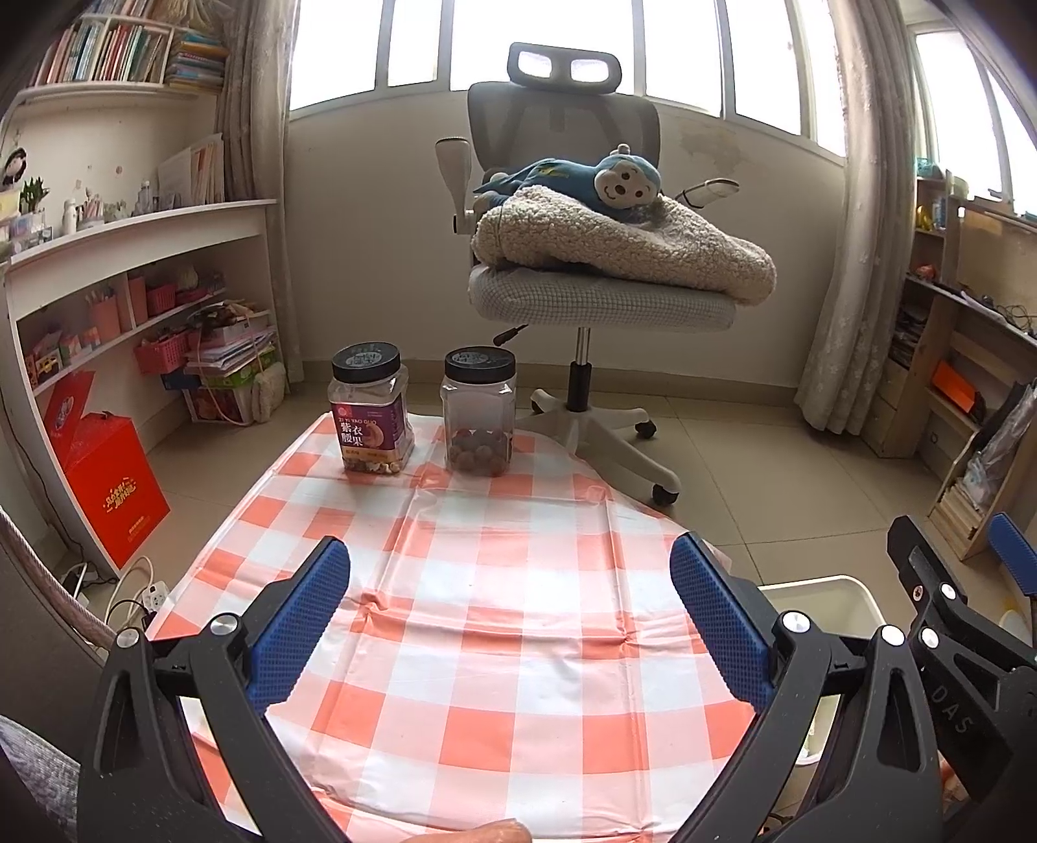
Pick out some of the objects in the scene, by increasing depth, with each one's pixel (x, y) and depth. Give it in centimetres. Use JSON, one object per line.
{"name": "clear plastic jar", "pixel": [366, 390], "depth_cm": 48.2}
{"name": "clear plastic jar", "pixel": [477, 390], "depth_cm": 49.6}
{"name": "beige fleece cushion", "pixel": [538, 227], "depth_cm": 53.0}
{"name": "blue monkey plush toy", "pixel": [623, 181], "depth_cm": 54.0}
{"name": "gray office chair", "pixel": [557, 102], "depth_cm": 80.4}

